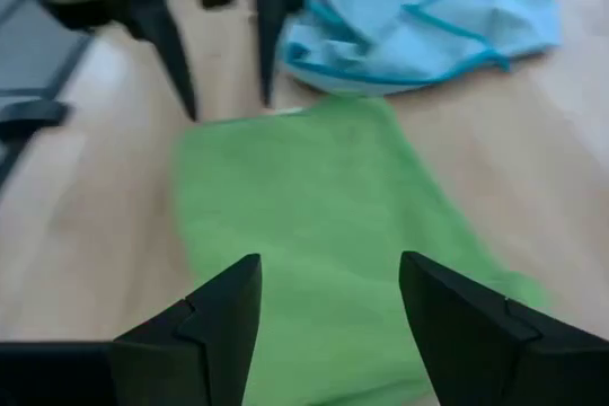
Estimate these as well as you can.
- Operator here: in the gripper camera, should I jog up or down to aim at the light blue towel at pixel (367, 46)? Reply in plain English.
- It's up.
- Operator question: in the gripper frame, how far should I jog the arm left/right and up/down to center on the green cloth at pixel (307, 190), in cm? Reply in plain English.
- Go 0.3 cm to the left and 2.1 cm down.
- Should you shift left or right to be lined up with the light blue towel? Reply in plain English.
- The answer is right.
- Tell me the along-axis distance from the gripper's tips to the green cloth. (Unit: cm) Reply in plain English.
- About 13.7 cm, forward only.
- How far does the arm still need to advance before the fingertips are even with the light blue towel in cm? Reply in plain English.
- 26.0 cm ahead.
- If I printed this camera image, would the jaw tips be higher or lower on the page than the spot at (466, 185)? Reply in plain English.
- In the camera image, the jaw tips appear lower than the spot at (466, 185).
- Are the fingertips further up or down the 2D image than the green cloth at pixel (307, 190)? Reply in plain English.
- In the 2D image, the fingertips appear further down.
